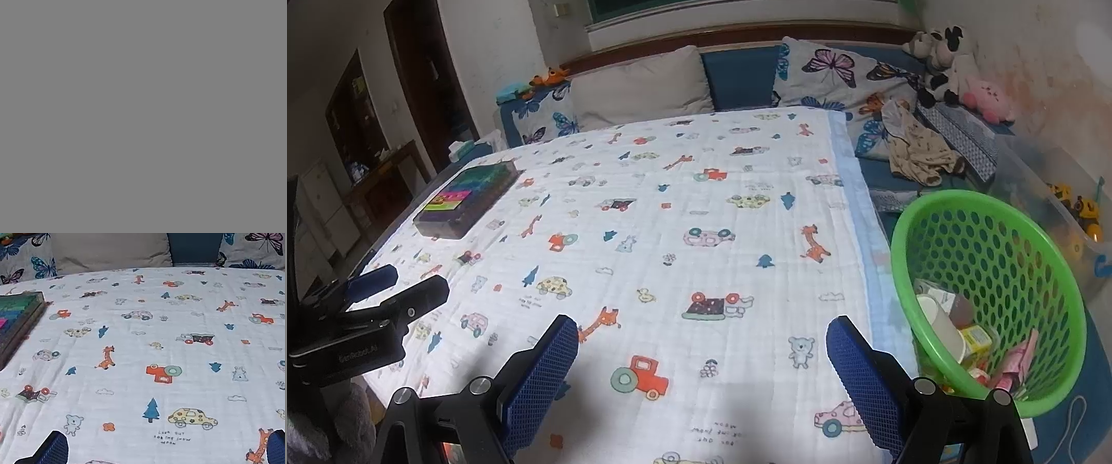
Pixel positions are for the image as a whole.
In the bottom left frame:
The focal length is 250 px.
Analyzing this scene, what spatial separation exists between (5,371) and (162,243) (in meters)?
1.05

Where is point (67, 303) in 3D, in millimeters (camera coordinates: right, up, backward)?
(-158, 96, -510)

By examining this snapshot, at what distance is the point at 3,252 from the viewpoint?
125.4cm

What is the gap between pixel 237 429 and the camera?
237 millimetres

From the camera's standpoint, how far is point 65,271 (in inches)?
46.88

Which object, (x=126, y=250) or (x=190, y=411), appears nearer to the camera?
(x=190, y=411)

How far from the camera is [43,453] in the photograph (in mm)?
88

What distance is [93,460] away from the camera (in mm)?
225

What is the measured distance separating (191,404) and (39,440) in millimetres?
175

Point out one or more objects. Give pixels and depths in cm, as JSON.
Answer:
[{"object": "cartoon-print blanket", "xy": [166, 347], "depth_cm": 35.9}, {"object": "pillows", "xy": [109, 243], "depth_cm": 113.3}]

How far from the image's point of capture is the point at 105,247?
1.14 m

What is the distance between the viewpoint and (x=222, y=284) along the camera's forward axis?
20.81 inches

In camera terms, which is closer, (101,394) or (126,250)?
(101,394)

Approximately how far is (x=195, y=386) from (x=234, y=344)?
10.7cm

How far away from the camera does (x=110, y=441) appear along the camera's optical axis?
0.24 m

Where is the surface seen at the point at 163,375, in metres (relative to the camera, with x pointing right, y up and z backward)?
(0.026, -0.034, -0.312)

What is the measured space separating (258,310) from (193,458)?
1.047 ft

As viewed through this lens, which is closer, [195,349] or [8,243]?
[195,349]
